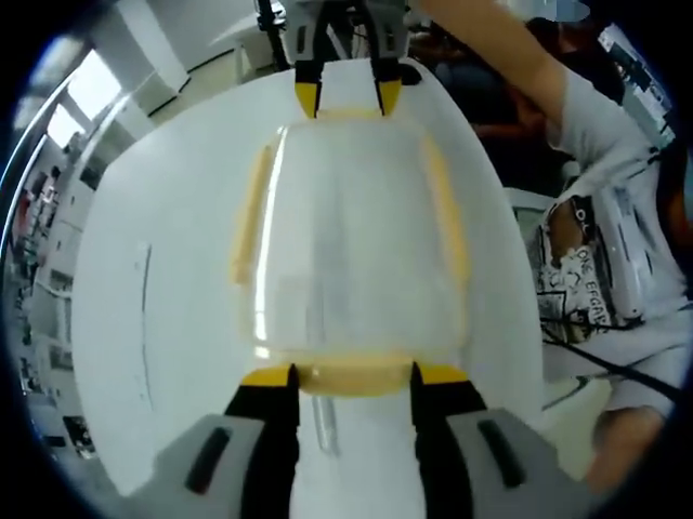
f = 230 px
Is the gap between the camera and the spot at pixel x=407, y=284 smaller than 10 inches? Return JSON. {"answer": true}
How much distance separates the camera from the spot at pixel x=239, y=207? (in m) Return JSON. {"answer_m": 0.269}
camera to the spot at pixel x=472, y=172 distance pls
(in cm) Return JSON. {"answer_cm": 25.2}
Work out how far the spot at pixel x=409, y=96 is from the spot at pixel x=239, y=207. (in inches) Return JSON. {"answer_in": 12.9}
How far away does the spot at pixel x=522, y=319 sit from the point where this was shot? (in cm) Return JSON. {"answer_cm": 19.3}
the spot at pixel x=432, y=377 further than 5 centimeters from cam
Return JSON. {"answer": true}
